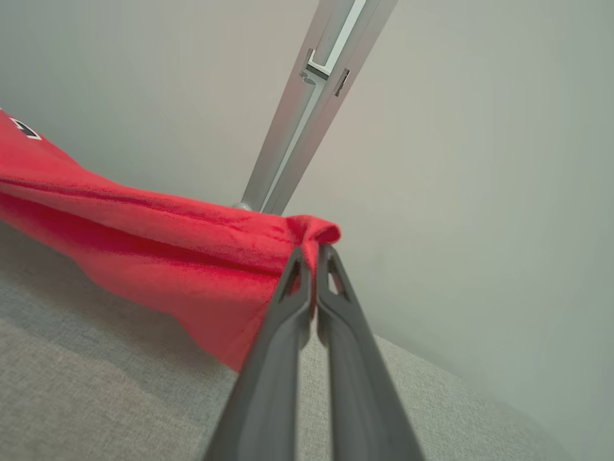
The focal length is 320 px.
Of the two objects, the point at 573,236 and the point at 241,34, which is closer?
the point at 241,34

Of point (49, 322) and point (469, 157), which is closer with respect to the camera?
point (49, 322)

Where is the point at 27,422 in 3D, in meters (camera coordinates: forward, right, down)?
(0.143, -0.134, 0.092)

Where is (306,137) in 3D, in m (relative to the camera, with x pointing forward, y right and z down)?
(0.468, -0.001, -0.138)

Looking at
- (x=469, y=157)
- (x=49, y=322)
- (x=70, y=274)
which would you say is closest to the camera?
(x=49, y=322)

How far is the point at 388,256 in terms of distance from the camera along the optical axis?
0.551m

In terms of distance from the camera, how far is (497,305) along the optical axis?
0.556 metres

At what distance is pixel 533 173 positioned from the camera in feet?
1.419

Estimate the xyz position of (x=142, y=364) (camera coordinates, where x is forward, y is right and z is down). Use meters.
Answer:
(0.187, -0.099, 0.081)

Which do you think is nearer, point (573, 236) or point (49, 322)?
point (49, 322)

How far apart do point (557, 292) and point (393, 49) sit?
0.466 meters

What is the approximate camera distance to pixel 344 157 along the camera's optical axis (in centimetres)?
47.3

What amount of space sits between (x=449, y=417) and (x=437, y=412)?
0.012 meters

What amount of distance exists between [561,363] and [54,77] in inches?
40.28

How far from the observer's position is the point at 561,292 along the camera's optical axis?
51.8 cm

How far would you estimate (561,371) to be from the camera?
59.9 cm

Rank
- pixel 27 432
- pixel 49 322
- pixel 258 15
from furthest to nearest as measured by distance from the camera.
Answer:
pixel 258 15, pixel 49 322, pixel 27 432

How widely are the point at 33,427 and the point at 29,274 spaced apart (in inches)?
3.77

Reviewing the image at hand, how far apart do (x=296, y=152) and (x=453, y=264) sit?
0.317m

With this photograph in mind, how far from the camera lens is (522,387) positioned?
0.632m

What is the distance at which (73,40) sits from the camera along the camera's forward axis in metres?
0.448

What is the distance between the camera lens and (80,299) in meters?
0.199

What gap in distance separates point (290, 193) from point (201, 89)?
204mm
